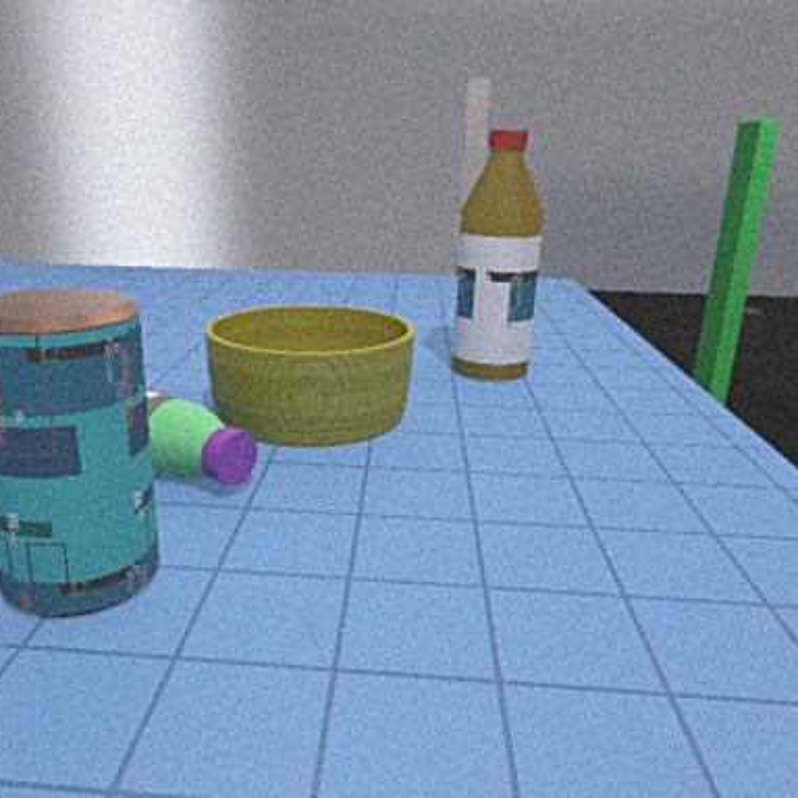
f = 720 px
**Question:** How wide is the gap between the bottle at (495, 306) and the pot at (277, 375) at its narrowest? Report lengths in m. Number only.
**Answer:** 0.081

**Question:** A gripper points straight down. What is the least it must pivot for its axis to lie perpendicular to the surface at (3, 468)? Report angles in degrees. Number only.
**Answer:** 90

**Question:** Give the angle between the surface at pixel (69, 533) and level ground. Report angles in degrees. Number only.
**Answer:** 90

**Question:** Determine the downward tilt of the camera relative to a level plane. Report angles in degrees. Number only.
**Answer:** 19

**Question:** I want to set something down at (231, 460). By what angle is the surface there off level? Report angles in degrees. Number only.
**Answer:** 90

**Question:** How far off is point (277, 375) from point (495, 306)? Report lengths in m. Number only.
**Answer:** 0.218

